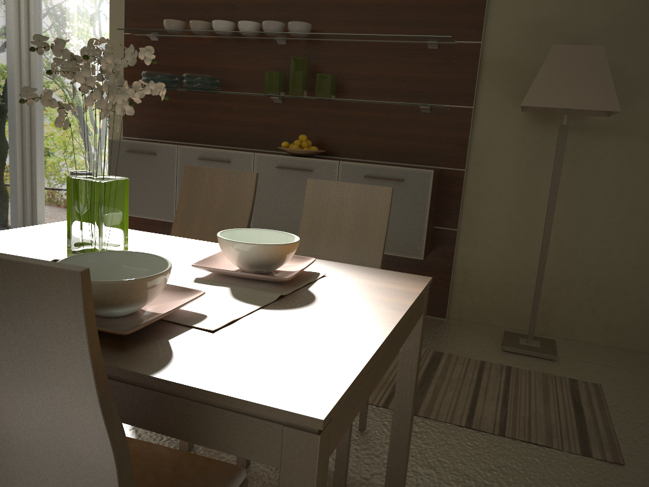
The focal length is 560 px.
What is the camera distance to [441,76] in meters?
3.69

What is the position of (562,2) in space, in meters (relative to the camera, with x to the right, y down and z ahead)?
(1.45, -1.47, 3.43)

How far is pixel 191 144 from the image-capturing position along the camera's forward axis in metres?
4.40

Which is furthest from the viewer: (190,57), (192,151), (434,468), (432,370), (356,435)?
(190,57)

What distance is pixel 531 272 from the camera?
3.73 meters

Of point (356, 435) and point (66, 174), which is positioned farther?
point (66, 174)

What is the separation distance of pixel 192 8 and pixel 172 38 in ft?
0.91

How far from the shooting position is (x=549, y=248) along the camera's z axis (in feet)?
12.0

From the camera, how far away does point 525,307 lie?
3773 mm

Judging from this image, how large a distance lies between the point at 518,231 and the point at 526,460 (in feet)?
6.00

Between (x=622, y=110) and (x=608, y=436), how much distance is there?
1986 mm

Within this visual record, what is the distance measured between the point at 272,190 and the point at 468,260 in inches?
56.1

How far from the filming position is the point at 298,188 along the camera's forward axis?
3785 mm

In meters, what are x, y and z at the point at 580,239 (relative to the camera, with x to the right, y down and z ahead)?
(1.64, -0.03, 3.60)

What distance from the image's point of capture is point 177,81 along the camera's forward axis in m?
4.17

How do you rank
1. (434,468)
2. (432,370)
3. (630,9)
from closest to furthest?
(434,468) → (432,370) → (630,9)

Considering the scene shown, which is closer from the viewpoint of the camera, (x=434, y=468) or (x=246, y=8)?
(x=434, y=468)

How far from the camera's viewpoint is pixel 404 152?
3.85 m

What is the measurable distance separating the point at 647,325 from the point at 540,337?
0.64 metres

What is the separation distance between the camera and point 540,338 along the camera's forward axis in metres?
3.60

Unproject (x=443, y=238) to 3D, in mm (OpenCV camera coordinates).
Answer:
(814, -33, 3851)

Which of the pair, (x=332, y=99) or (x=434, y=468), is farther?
(x=332, y=99)

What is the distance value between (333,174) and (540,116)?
136 centimetres
